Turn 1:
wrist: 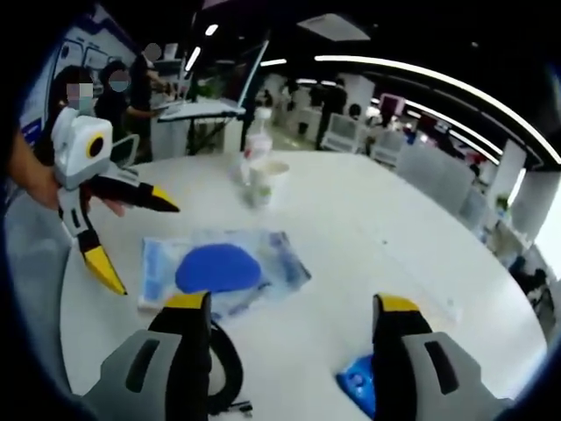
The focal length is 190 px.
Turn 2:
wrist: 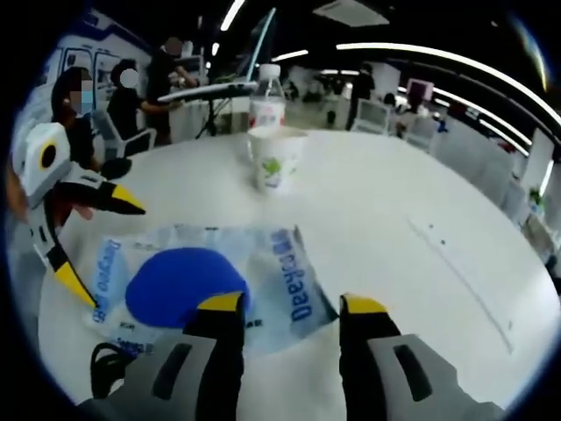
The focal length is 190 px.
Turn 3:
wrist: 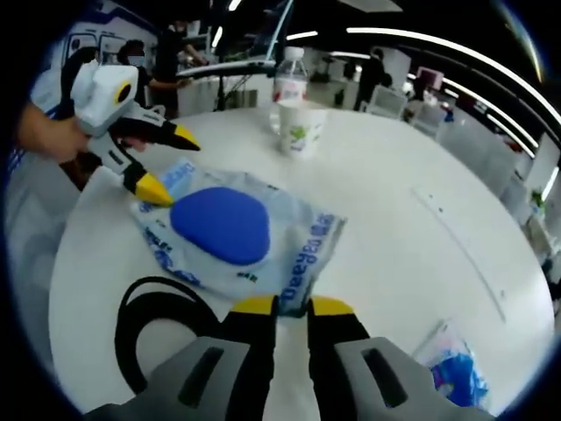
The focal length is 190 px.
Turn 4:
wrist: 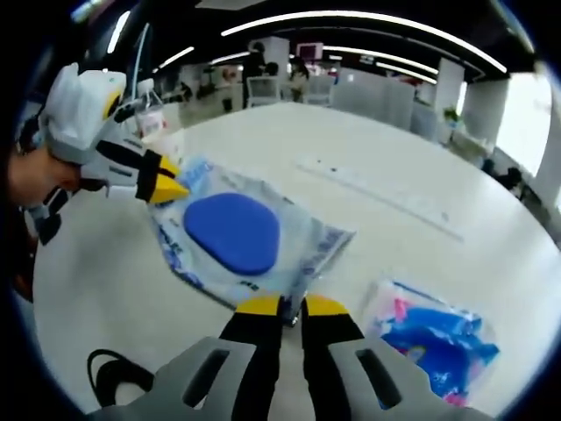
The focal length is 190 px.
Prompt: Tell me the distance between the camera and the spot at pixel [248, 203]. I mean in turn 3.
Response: 180 mm

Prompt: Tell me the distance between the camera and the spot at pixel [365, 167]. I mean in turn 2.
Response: 364 mm

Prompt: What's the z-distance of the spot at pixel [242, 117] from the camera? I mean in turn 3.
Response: 409 mm

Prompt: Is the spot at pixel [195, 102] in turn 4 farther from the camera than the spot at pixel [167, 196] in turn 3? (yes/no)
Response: yes

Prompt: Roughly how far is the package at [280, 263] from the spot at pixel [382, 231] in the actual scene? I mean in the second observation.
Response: 137 mm

